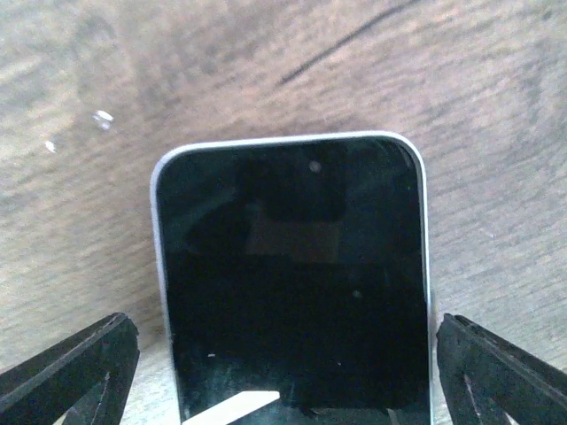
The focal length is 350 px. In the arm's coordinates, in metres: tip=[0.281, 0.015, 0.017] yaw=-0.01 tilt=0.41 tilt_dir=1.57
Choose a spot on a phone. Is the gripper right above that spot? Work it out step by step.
Phone: at (292, 238)
Spot straight below the gripper: (287, 337)
Error right in the image ≈ 0.001 m
Error up in the image ≈ 0.027 m
Image right, in the arm's axes = (cos(yaw), sin(yaw)) = (cos(-0.01), sin(-0.01)) = (1.000, -0.010)
Image up, in the arm's axes = (-sin(yaw), cos(yaw)) = (0.010, 1.000)
Move = error right × image right + error up × image up = 0.001 × (1.000, -0.010) + 0.027 × (0.010, 1.000) = (0.001, 0.027) m
Goal = tip + move = (0.281, 0.015) + (0.001, 0.027) = (0.282, 0.042) m
Distance to move = √(0.001² + 0.027²) = 0.027 m
Lined up (within 0.02 m)? 0.027 ≥ 0.02, so no
